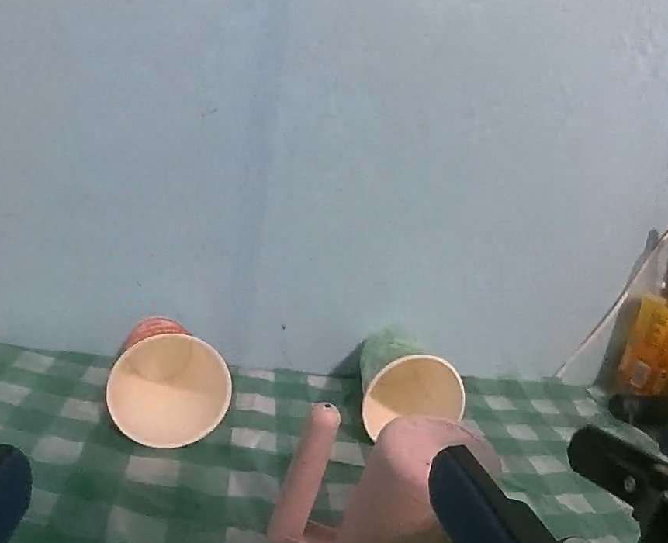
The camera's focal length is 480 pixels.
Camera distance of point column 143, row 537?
22.0 cm
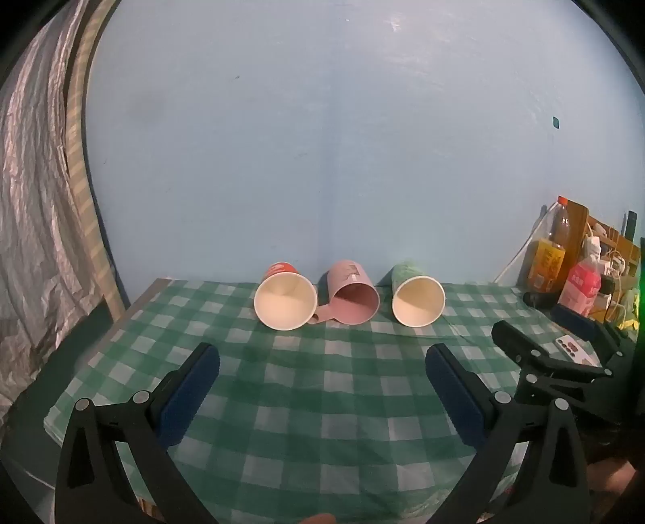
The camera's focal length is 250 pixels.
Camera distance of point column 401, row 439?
19.6 cm
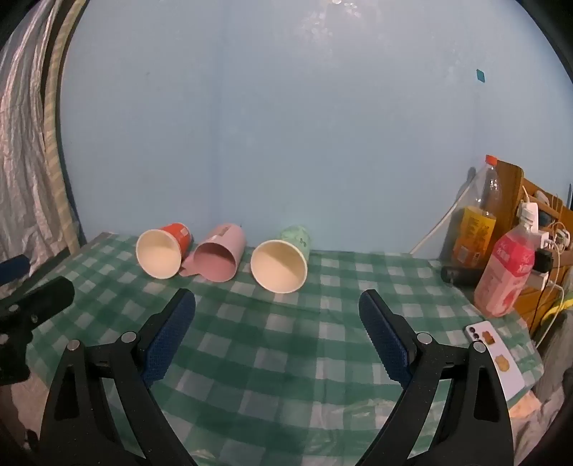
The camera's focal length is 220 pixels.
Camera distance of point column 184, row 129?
37.0 cm
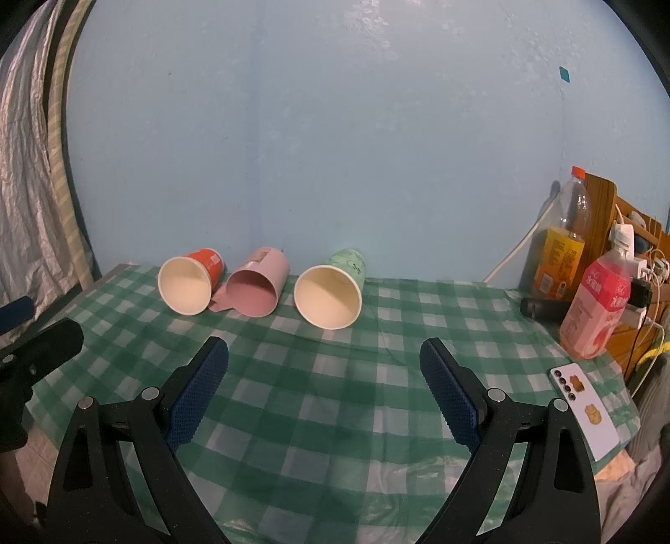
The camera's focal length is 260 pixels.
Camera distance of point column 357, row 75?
29.6 cm
